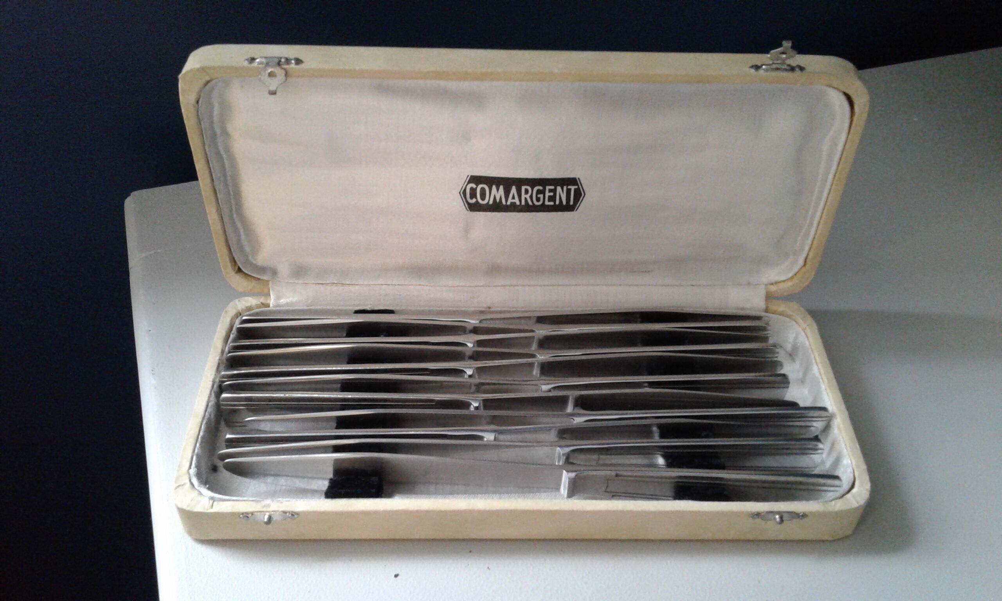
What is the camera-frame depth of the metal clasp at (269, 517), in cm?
30.8
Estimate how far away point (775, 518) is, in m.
0.310
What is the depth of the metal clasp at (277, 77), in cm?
31.4
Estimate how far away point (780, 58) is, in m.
0.308
